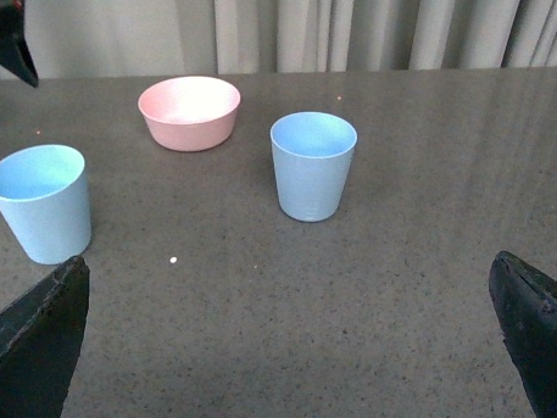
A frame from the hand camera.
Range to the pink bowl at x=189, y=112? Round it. 25 inches
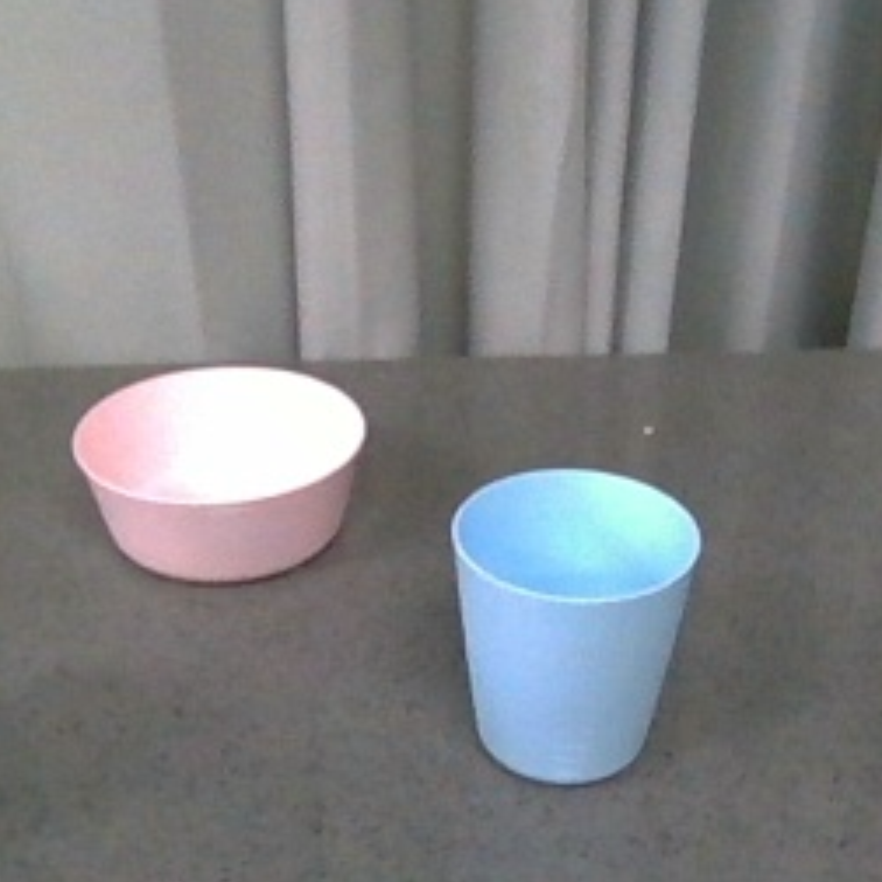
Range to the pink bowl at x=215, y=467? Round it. 25 inches
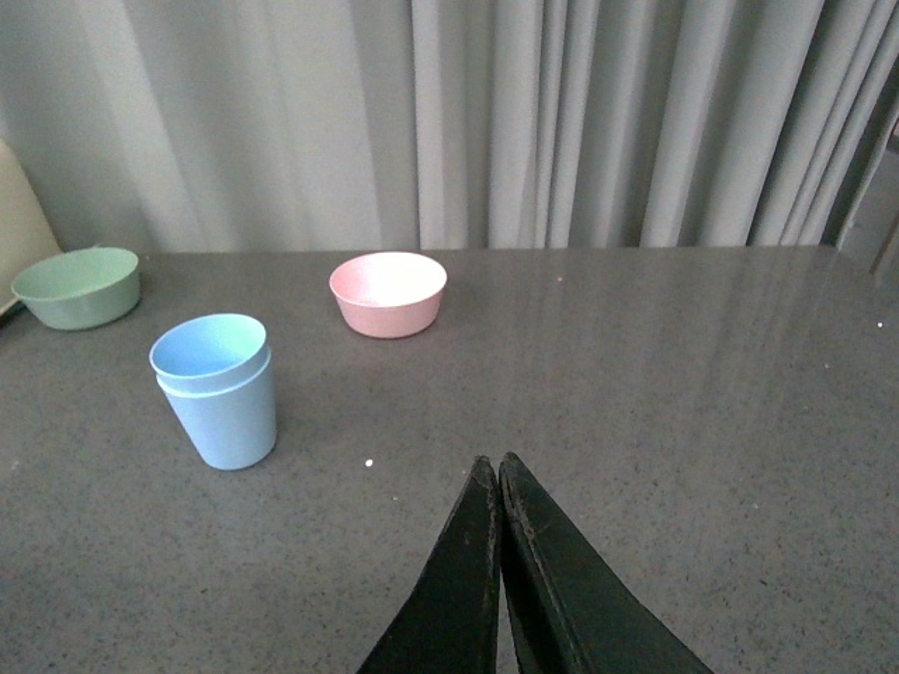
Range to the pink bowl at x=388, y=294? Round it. 25 inches
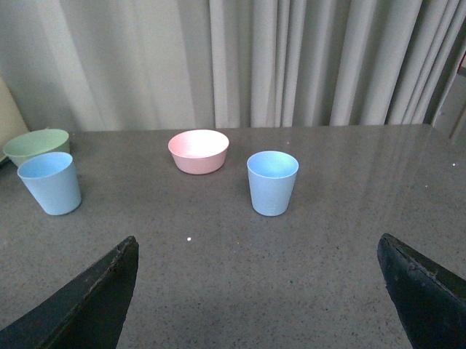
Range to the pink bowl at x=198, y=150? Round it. 25 inches
